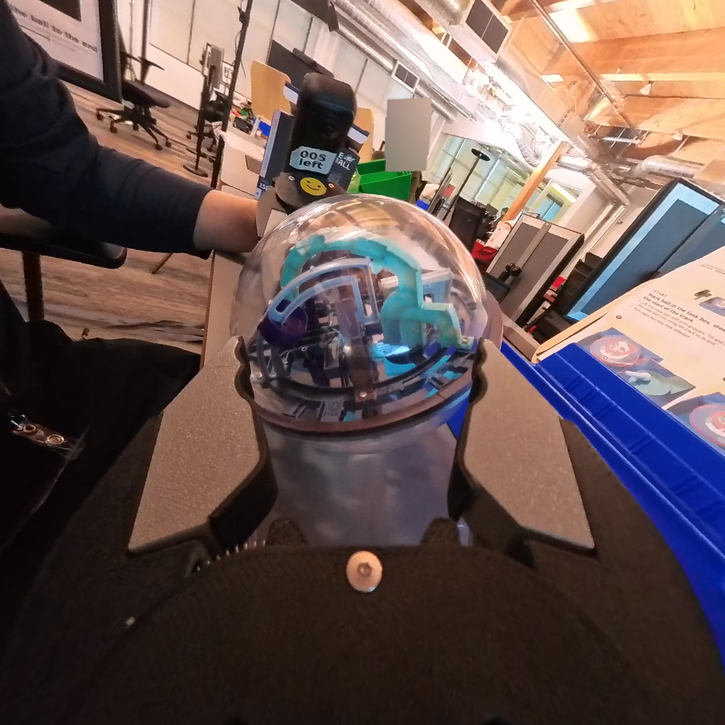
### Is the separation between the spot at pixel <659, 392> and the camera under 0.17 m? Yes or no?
No.

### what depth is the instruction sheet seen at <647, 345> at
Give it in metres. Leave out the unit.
0.388

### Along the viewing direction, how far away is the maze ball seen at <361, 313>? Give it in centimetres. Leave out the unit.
13.3

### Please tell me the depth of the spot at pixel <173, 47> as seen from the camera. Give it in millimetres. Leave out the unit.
4454

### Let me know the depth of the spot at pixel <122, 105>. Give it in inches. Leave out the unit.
150.2

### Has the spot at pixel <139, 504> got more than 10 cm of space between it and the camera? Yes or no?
No.

